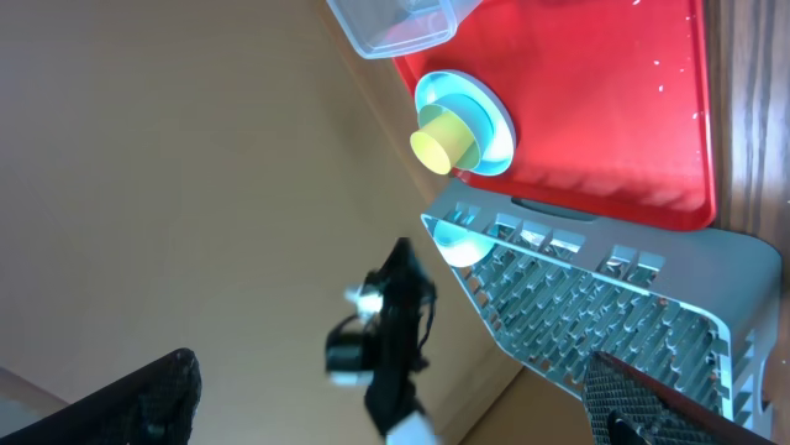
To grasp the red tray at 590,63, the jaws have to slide right.
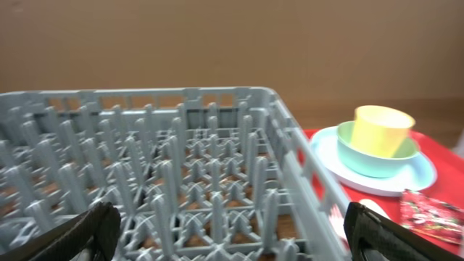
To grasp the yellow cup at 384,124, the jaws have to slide right.
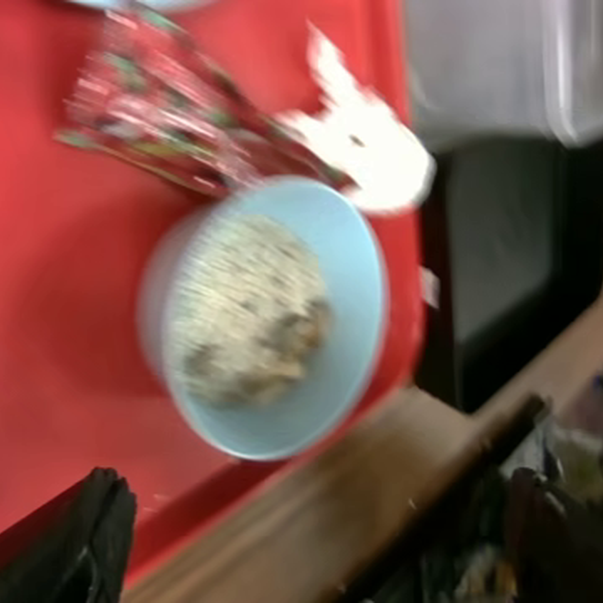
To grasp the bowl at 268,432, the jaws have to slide left.
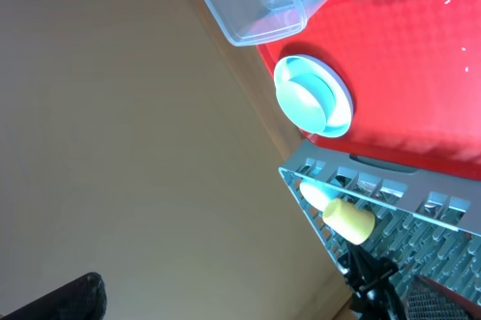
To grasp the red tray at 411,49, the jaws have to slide right.
